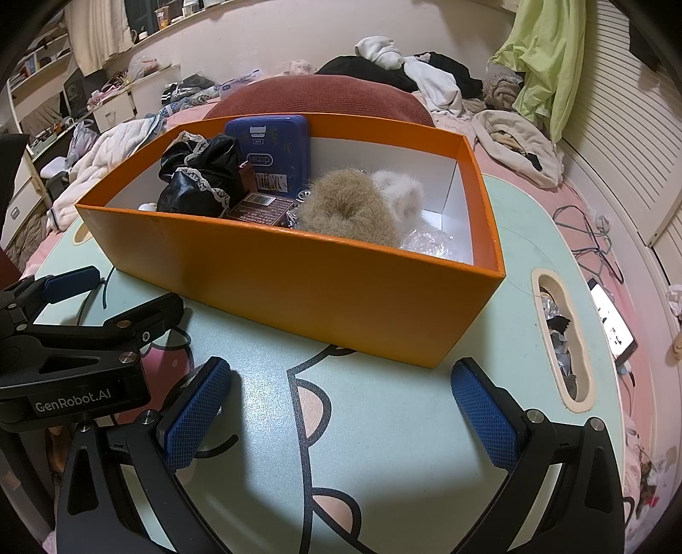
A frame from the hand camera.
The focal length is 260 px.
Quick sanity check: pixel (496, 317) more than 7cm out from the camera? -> yes
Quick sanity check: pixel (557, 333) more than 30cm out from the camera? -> no
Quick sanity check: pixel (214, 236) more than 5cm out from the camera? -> yes
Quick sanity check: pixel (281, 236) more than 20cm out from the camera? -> no
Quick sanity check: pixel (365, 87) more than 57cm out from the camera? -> no
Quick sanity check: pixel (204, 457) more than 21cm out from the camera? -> no
